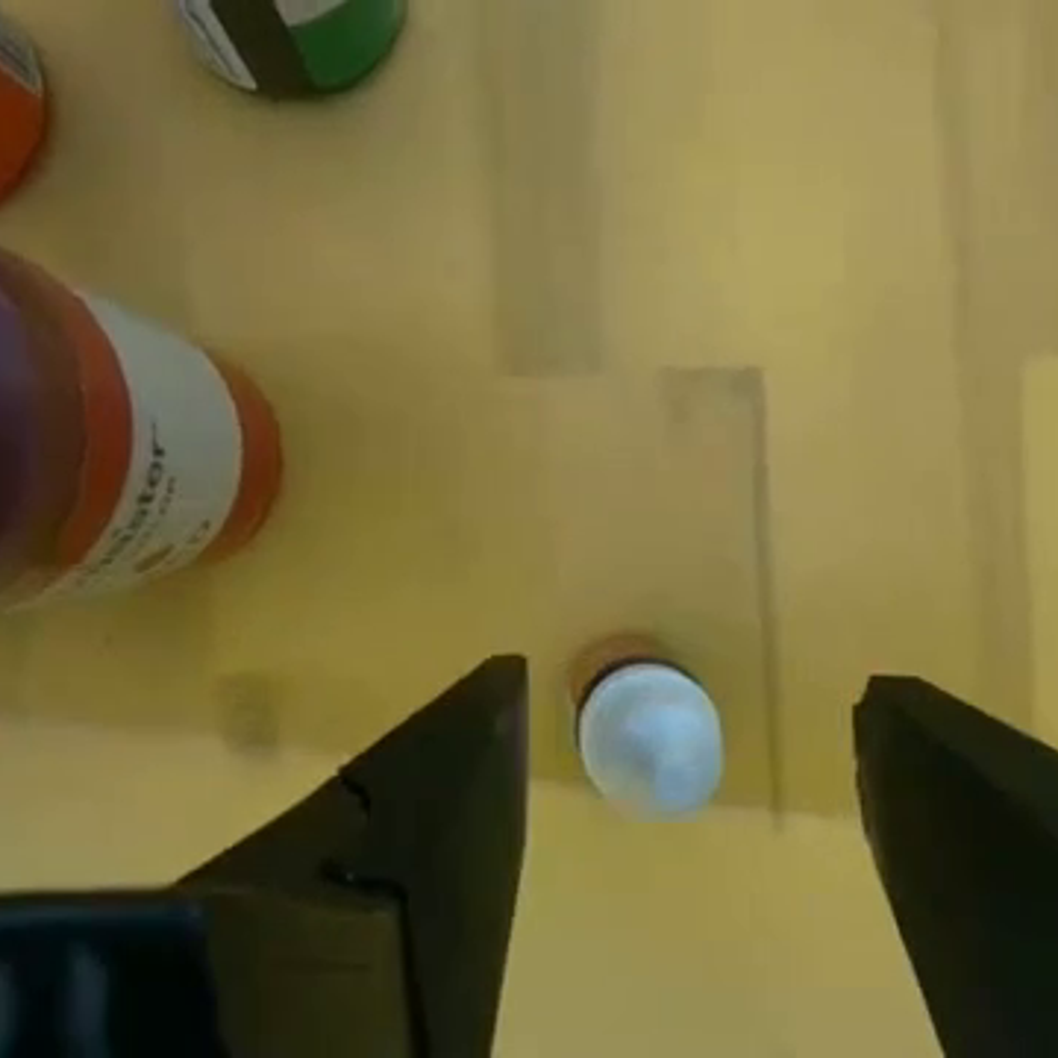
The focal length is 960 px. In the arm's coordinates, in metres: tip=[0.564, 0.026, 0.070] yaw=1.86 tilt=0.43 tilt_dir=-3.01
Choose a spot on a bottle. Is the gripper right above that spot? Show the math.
Bottle: pixel (298, 63)
Going straight down, the gripper lands at: (692, 696)
Gap right in the image ≈ -0.055 m
Gap up in the image ≈ 0.091 m
Image right, in the arm's axes = (cos(yaw), sin(yaw)) = (cos(1.86), sin(1.86)) = (-0.285, 0.958)
Image up, in the arm's axes = (-sin(yaw), cos(yaw)) = (-0.958, -0.285)
Move = gap right * image right + gap up * image up = -0.055 * (-0.285, 0.958) + 0.091 * (-0.958, -0.285) = (-0.072, -0.079) m
Goal = tip + move = (0.564, 0.026) + (-0.072, -0.079) = (0.492, -0.053) m
Distance to move = sqrt((-0.072)^2 + (-0.079)^2) = 0.107 m
Lined up (within 0.02 m)? 0.107 >= 0.02, so no
